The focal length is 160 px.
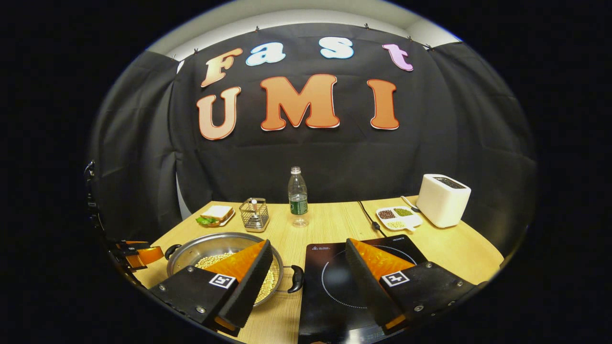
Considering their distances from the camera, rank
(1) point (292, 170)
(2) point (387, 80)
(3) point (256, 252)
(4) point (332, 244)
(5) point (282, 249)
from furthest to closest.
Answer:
(2) point (387, 80)
(1) point (292, 170)
(5) point (282, 249)
(4) point (332, 244)
(3) point (256, 252)

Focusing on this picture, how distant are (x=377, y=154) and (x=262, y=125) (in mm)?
601

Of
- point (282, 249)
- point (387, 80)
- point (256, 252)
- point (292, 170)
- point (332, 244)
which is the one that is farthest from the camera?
point (387, 80)

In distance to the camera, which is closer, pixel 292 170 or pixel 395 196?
pixel 292 170

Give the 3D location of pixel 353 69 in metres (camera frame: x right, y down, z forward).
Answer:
(0.245, -0.641, 0.598)

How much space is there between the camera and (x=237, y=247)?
353mm

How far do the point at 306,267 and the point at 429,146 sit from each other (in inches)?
36.56

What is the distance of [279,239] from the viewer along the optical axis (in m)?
0.46

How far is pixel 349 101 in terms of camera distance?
2.144 feet

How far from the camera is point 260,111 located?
667 mm

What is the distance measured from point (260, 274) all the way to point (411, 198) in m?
0.78

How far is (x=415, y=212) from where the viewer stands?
0.50 meters

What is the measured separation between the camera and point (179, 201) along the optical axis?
0.69m

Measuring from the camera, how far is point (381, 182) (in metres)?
0.76

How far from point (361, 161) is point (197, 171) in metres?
0.91

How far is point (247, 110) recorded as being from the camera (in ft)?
2.15

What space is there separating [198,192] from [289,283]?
0.82 metres

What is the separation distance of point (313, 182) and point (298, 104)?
17.65 inches

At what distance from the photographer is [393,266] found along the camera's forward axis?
7.8cm

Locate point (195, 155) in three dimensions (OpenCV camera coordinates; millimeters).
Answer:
(-641, -134, 702)

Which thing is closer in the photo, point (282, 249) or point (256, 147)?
point (282, 249)

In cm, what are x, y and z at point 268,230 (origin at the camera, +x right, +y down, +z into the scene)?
(-13.9, 22.5, 50.7)
